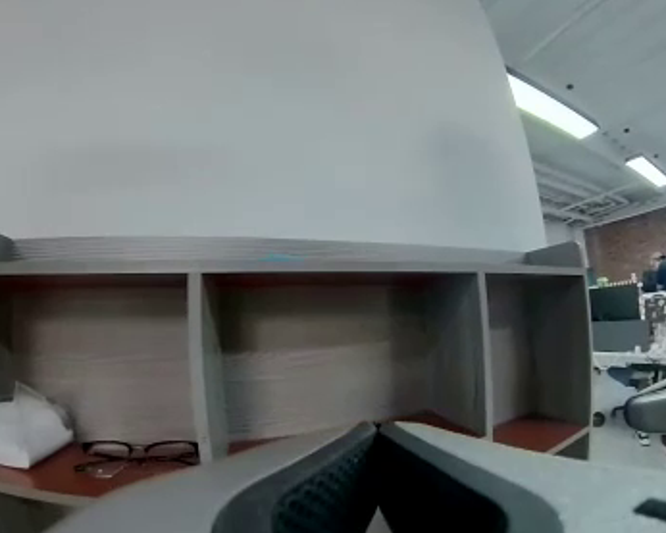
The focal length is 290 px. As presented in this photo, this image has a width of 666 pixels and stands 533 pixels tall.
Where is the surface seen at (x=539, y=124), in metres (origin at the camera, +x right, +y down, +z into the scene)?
(1.859, -1.361, 2.147)

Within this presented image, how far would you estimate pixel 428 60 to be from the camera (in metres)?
0.542

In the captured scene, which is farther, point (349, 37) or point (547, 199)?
point (547, 199)

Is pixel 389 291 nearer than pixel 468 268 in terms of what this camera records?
No

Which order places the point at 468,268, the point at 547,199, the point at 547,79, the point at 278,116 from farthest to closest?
1. the point at 547,199
2. the point at 547,79
3. the point at 278,116
4. the point at 468,268

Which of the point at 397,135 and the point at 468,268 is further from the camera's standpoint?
the point at 397,135

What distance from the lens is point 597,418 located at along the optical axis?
1881 millimetres

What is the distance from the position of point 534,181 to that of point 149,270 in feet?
2.404

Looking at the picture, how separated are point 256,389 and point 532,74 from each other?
2553 mm

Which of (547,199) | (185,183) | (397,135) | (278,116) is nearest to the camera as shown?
(185,183)

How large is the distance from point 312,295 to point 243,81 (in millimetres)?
356

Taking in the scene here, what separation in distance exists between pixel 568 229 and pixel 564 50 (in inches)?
149.28

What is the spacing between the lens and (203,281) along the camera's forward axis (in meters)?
0.254

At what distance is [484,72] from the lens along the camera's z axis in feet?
1.945

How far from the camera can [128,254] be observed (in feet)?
1.098

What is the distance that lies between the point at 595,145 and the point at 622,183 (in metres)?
1.663

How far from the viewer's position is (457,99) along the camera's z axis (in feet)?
1.780

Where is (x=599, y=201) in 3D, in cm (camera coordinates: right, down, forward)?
(424.2, -114.5, 351.5)

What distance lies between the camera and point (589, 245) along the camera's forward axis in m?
4.139

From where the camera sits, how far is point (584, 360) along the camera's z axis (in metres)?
0.365

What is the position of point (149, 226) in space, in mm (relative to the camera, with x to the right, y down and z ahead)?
(-242, -55, 357)

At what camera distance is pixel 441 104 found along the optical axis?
1.724ft

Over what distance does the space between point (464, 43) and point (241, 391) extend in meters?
0.893
